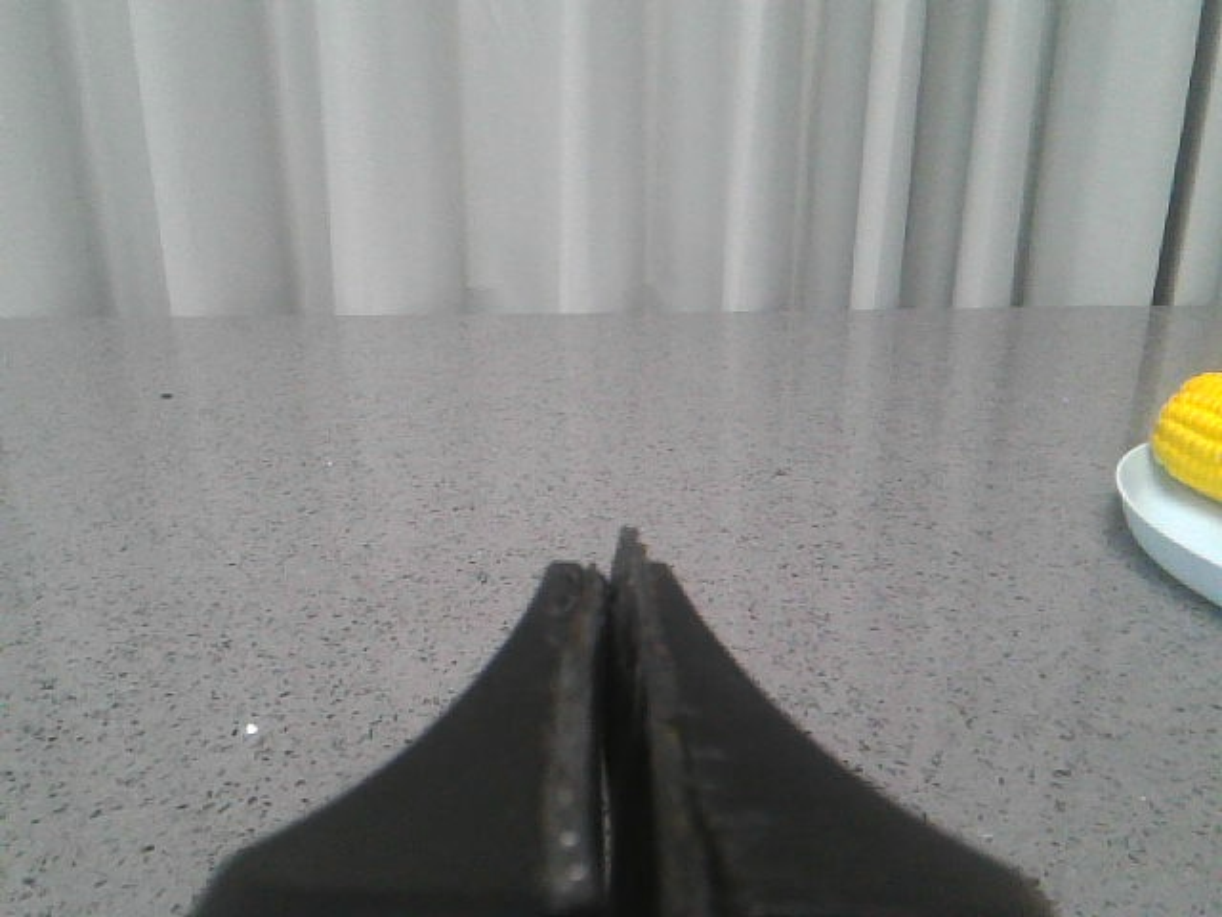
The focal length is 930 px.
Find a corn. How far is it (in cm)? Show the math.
Position in the image: (1186, 440)
Edge pixels: (1186, 383), (1186, 484)
Apparent size = 484 − 383 = 101 px
True size ≈ 4.3 cm
Depth = focal length × true size / apparent size = 930 × 4.3 / 101 = 39.6 cm
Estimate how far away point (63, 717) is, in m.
0.27
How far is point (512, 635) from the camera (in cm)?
10.0
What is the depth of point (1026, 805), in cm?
23.0
